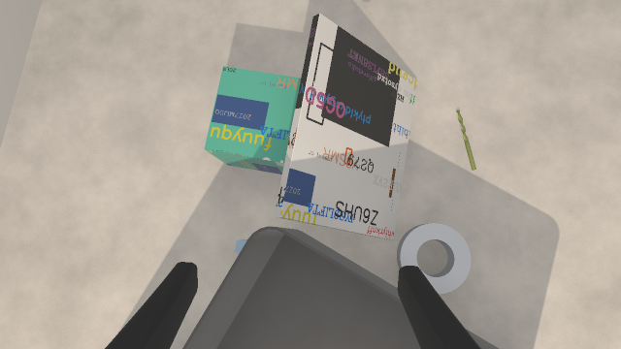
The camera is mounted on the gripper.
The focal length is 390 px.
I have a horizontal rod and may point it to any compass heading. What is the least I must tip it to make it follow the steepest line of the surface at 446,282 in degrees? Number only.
0
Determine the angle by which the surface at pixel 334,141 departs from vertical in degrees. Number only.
45
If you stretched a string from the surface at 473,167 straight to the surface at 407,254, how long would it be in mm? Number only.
104
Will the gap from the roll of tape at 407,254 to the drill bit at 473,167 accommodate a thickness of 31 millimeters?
yes
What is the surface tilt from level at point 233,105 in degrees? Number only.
0
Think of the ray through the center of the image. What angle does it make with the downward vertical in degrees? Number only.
9
